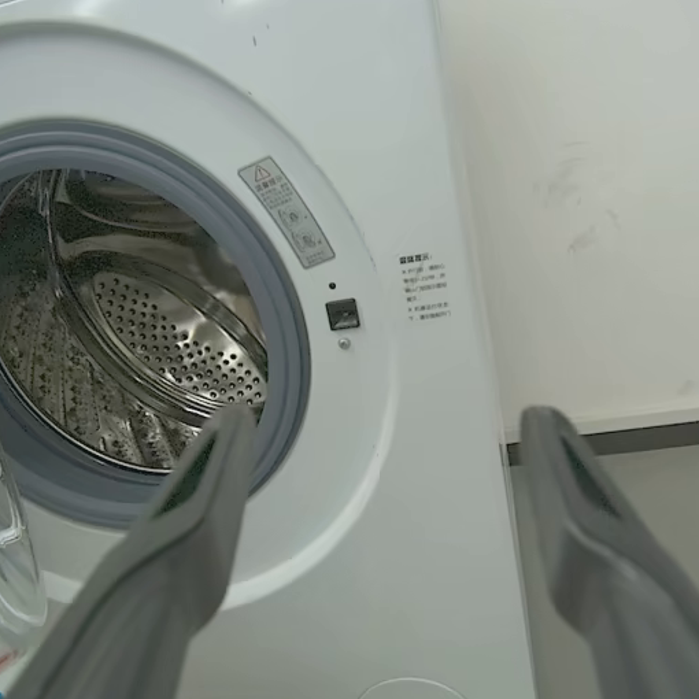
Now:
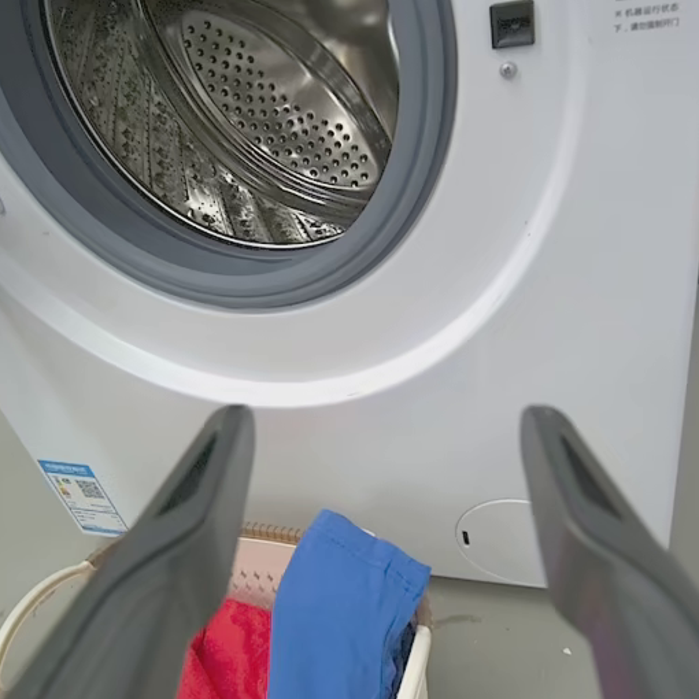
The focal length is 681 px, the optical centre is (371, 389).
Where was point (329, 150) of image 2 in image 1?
[226, 375]
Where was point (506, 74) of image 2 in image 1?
[343, 346]
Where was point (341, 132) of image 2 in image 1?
[235, 360]
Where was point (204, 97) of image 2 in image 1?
[114, 339]
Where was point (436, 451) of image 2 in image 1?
[326, 641]
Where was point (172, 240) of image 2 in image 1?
[82, 472]
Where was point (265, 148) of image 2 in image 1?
[169, 377]
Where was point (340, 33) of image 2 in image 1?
[229, 286]
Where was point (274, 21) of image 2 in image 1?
[173, 279]
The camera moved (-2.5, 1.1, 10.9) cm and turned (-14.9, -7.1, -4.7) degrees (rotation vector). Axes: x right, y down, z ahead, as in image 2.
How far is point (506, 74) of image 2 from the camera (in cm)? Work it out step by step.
Same point in image 1: (343, 346)
Lens distortion: small
With the camera's turn undone = (343, 346) rotated by (14.9, 7.1, 4.7) degrees = (440, 162)
Parallax in y = 162 - 74 = 88 px
Pixels from centre = 162 - 389 = -227 px
Depth = (focal length * move down - pixels from centre * move ahead) / parallax = (681 * 1.1 - (-227) * 10.9) / 88 = (749.1 - (-2474.3)) / 88 = 3223.4 / 88 = 36.6 cm
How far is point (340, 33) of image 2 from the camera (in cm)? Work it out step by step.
Same point in image 1: (229, 286)
Lens distortion: small
With the camera's turn undone = (229, 286) rotated by (14.9, 7.1, 4.7) degrees = (325, 88)
Parallax in y = 88 - 33 = 55 px
Pixels from centre = 88 - 389 = -301 px
Depth = (focal length * move down - pixels from centre * move ahead) / parallax = (681 * 1.1 - (-301) * 10.9) / 55 = (749.1 - (-3280.9)) / 55 = 4030 / 55 = 73.3 cm
